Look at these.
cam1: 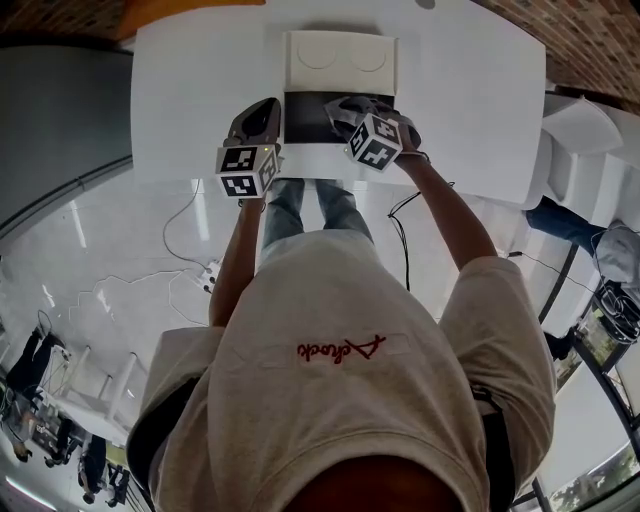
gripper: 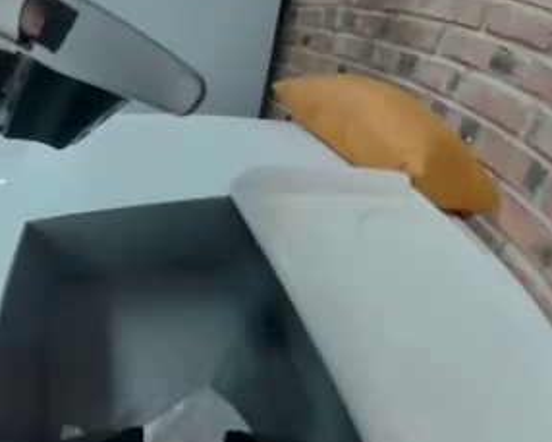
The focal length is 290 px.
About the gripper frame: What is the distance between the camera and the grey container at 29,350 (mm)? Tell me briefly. 97 mm from the camera.
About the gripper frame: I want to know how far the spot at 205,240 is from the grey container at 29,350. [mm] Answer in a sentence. The distance is about 122 mm.
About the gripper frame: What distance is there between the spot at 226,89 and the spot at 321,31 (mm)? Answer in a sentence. I get 294 mm.
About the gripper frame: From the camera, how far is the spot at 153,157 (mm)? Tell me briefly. About 368 mm.
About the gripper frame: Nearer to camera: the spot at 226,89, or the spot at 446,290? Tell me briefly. Going with the spot at 446,290.
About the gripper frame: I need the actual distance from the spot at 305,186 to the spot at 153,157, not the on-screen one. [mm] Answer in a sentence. It's about 261 mm.
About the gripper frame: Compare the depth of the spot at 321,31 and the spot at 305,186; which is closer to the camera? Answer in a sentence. The nearer one is the spot at 305,186.
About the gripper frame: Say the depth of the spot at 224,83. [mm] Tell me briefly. Depth: 817 mm.
